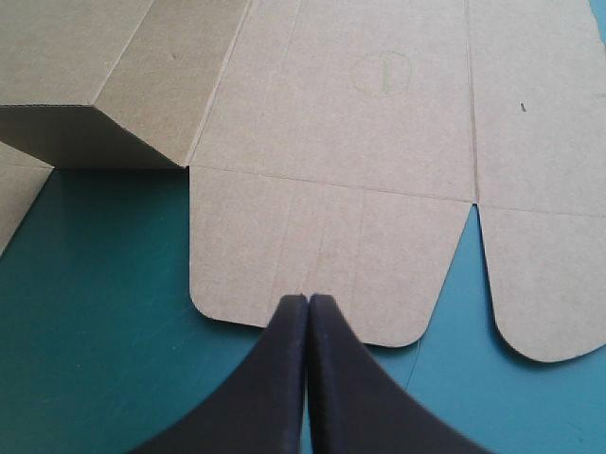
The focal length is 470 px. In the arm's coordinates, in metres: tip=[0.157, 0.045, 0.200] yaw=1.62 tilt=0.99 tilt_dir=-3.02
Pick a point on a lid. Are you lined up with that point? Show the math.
Lid: pixel (312, 266)
Where the gripper would land if lowered straight down: (329, 425)
Error right in the image ≈ -0.008 m
Error up in the image ≈ 0.082 m
Image right, in the arm's axes = (cos(yaw), sin(yaw)) = (cos(1.62), sin(1.62)) = (-0.049, 0.999)
Image up, in the arm's axes = (-sin(yaw), cos(yaw)) = (-0.999, -0.049)
Move = error right × image right + error up × image up = -0.008 × (-0.049, 0.999) + 0.082 × (-0.999, -0.049) = (-0.082, -0.012) m
Target = tip + move = (0.157, 0.045) + (-0.082, -0.012) = (0.075, 0.033) m
Distance to move = √((-0.082)² + (-0.012)²) = 0.083 m
Lined up (within 0.02 m)? 0.083 ≥ 0.02, so no
